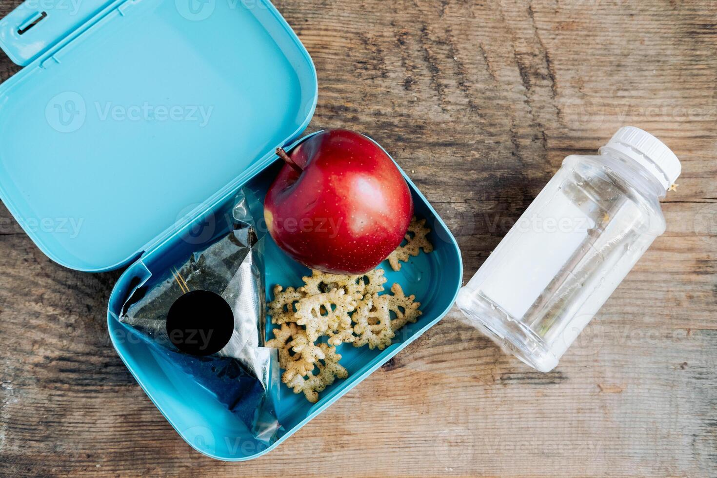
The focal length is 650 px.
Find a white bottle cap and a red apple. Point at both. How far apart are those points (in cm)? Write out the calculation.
White bottle cap: pixel (647, 153), depth ≈ 32.0 cm
Red apple: pixel (338, 203), depth ≈ 30.9 cm
Difference in the image plane ≈ 15.4 cm
Depth difference = 32.0 - 30.9 = 1.1 cm
Total distance = sqrt(difference in the image plane^2 + depth difference^2) = sqrt(15.4^2 + 1.1^2) = 15.4 cm
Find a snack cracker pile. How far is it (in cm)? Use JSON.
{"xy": [340, 318], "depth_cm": 34.7}
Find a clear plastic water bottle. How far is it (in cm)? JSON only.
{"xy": [570, 247], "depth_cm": 34.2}
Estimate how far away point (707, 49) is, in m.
0.374
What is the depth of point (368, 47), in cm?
36.4
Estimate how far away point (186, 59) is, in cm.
34.2
